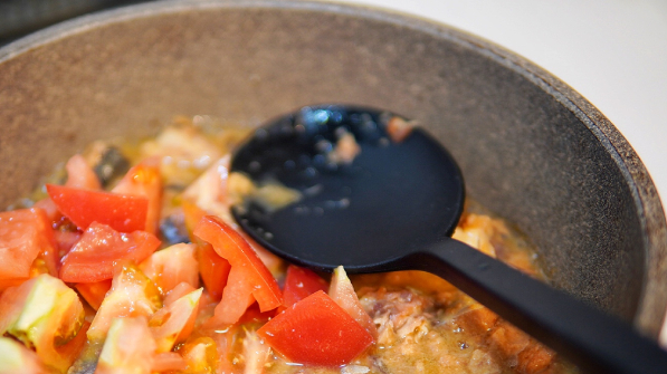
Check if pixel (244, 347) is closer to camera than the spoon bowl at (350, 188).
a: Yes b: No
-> a
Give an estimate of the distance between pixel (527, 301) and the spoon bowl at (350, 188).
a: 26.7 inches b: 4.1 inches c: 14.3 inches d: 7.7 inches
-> b
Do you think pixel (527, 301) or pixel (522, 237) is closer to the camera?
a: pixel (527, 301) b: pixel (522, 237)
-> a
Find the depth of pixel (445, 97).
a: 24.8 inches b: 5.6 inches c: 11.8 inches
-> c
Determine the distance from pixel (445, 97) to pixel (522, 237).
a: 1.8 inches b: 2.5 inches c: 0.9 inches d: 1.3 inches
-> b
